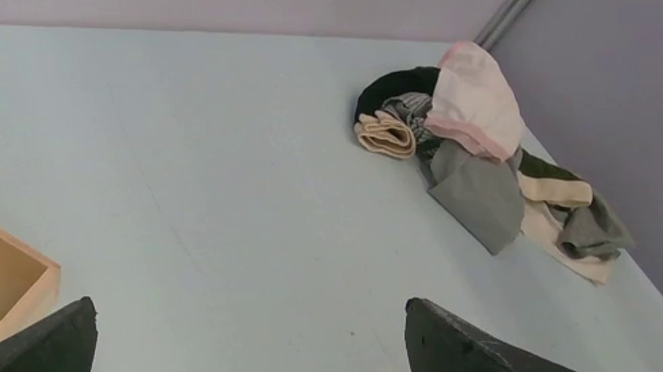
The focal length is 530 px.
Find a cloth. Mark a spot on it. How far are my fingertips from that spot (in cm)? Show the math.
Where the fingertips would meet: pixel (247, 312), depth ≈ 14.9 cm
Cloth: pixel (475, 110), depth ≈ 64.8 cm
Ahead = object depth - fingertip depth = 64.8 - 14.9 = 49.9 cm
Right of the fingertips ≈ 27.5 cm
Down from the fingertips ≈ -18.9 cm
Total distance = sqrt(ahead^2 + right^2 + down^2) = sqrt(49.9^2 + 27.5^2 + (-18.9)^2) = 60.0 cm
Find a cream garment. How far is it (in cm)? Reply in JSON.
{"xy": [541, 227], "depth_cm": 71.6}
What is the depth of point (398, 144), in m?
0.678
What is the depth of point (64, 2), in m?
0.590
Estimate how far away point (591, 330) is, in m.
0.646
